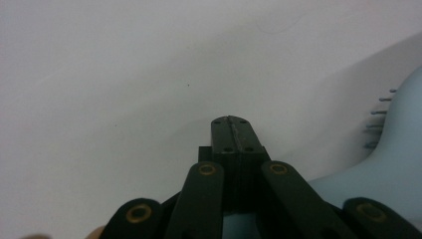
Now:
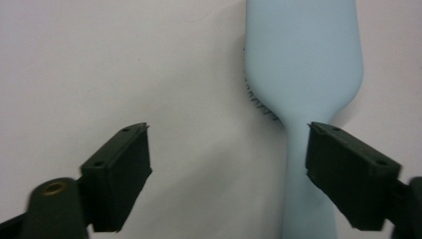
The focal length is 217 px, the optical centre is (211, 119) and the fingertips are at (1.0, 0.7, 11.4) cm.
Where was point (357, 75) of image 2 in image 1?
out of view
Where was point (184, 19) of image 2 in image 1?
[258, 29]
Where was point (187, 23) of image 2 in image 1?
[262, 36]
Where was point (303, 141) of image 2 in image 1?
out of view
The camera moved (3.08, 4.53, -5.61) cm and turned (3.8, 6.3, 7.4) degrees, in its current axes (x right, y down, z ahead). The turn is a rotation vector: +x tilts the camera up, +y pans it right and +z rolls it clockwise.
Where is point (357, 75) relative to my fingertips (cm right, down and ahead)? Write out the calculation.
Same point in image 1: out of view, so can't triangulate
Depth by eye: about 13.5 cm
Right of the camera = (x - centre x) * depth / focal length = (357 - 211) * 13.5 / 217 = 9.1 cm
Down from the camera = (y - centre y) * depth / focal length = (75 - 119) * 13.5 / 217 = -2.7 cm
Offset = (right, down, depth) - fingertips = (9.1, -2.7, 13.5) - (1.0, 0.7, 11.4) = (8.1, -3.4, 2.1) cm
Is that point where the fingertips would close? no
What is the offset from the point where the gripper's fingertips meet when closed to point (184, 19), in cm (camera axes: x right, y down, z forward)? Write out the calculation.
Same point in image 1: (258, 29)
Lens distortion: small
With the camera's turn undone = (258, 29) rotated by (-3.8, -6.3, -7.4) degrees = (222, 43)
Shift in x = 222 - 184 = 38 px
Pixels from centre = 222 - 211 = 11 px
Depth = (focal length * move right - pixels from centre * move ahead) / shift = (217 * 3.08 - 11 * (-5.61)) / 38 = (668.36 - (-61.71)) / 38 = 730.07 / 38 = 19.2 cm
Right of the camera = (x - centre x) * depth / focal length = (184 - 211) * 19.2 / 217 = -2.4 cm
Down from the camera = (y - centre y) * depth / focal length = (19 - 119) * 19.2 / 217 = -8.8 cm
Offset = (right, down, depth) - fingertips = (-2.4, -8.8, 19.2) - (1.0, 0.7, 11.4) = (-3.4, -9.5, 7.8) cm
Is that point where the fingertips would close? no
